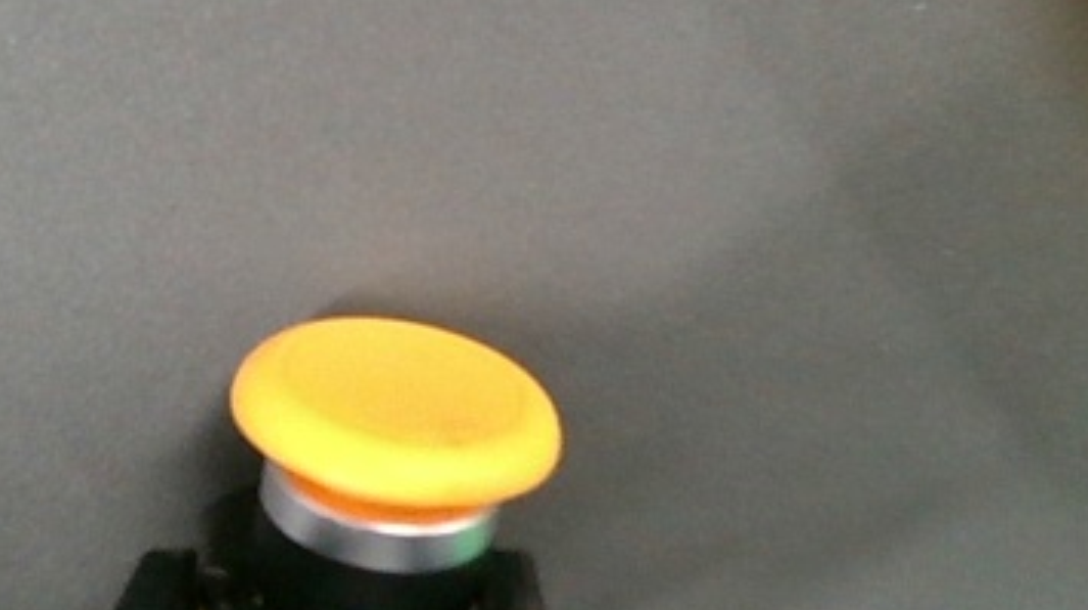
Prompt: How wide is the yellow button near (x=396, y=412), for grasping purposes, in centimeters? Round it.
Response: 4cm

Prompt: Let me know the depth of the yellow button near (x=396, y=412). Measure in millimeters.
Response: 136mm

